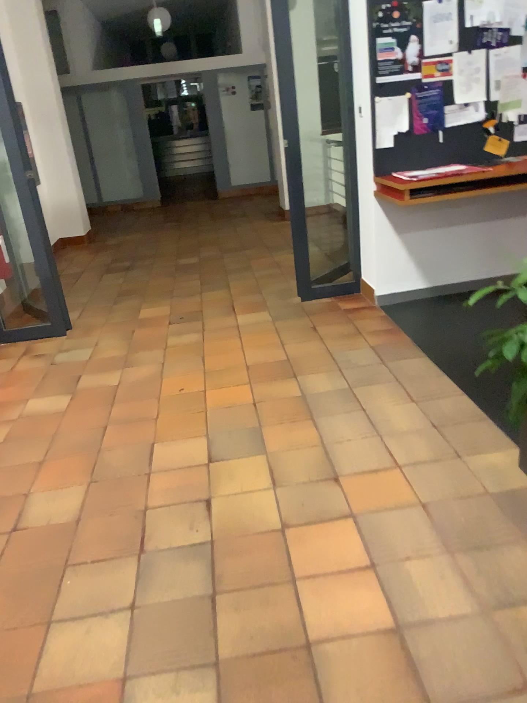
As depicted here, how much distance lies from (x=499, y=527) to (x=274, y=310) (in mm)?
2611

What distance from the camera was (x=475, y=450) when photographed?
236 cm

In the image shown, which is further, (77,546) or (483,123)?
(483,123)

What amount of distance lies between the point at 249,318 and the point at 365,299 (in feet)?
2.86

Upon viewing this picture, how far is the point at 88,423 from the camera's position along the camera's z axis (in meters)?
2.95

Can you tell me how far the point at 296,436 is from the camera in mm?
2621

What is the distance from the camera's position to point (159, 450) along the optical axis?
262cm

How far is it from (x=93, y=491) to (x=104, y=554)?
16.1 inches

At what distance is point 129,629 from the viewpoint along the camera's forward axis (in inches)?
67.0

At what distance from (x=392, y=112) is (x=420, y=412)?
205cm

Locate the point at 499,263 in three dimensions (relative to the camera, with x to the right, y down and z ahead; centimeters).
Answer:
(168, -57, 412)

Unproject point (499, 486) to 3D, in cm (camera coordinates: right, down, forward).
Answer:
(87, 52, 213)

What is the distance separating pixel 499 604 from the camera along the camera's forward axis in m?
1.65

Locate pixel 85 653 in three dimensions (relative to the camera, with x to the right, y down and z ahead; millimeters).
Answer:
(-499, 872, 1639)

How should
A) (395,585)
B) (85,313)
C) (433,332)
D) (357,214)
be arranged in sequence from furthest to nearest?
1. (85,313)
2. (357,214)
3. (433,332)
4. (395,585)

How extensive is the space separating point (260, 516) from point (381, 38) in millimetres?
2938

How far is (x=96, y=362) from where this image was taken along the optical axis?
371 cm

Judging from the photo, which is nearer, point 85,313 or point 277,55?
point 277,55

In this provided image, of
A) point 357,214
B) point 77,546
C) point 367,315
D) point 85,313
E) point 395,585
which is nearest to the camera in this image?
point 395,585

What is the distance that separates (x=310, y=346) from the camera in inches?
142

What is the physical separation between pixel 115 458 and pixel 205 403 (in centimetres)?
59

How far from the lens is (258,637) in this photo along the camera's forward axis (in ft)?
5.36

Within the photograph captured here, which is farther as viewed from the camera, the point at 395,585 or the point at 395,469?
the point at 395,469
